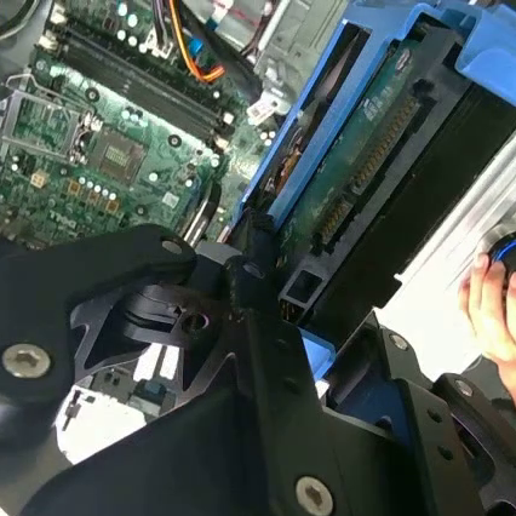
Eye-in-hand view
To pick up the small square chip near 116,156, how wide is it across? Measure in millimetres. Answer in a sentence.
The small square chip near 116,156 has a width of 41 millimetres.

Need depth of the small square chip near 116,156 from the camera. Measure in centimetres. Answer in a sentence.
In this image, the depth of the small square chip near 116,156 is roughly 41.8 centimetres.

